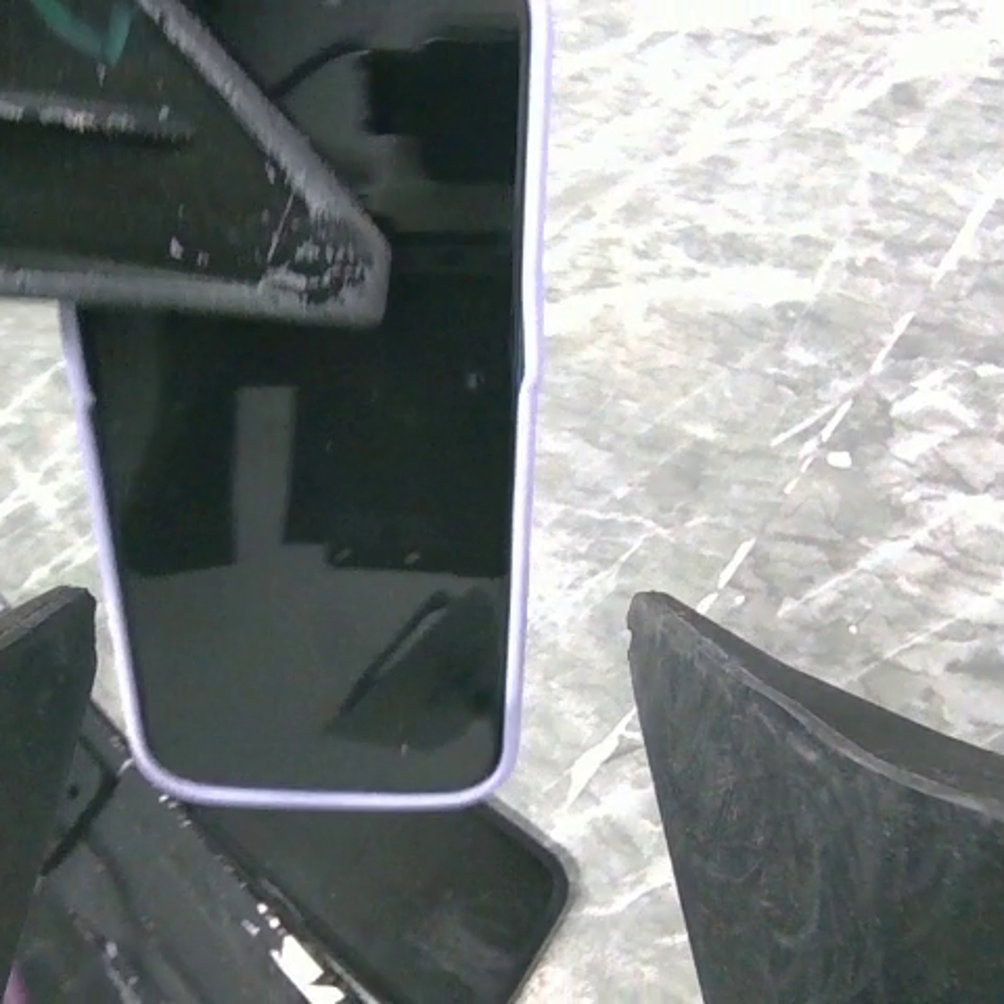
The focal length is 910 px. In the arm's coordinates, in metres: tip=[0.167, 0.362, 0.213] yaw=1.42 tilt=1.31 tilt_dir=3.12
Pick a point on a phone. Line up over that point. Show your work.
Phone: at (306, 454)
Where the gripper would land: (363, 614)
Offset right in the picture ≈ -0.001 m
Offset up in the picture ≈ 0.021 m
Picture right, in the arm's axes = (cos(yaw), sin(yaw)) = (cos(1.42), sin(1.42)) = (0.150, 0.989)
Picture up, in the arm's axes = (-sin(yaw), cos(yaw)) = (-0.989, 0.150)
Move = offset right · picture right + offset up · picture up = -0.001 · (0.150, 0.989) + 0.021 · (-0.989, 0.150) = (-0.021, 0.002) m
Goal = tip + move = (0.167, 0.362) + (-0.021, 0.002) = (0.146, 0.364) m
Distance to move = √((-0.021)² + 0.002²) = 0.021 m
Lined up already (within 0.02 m)? 0.021 ≥ 0.02, so no
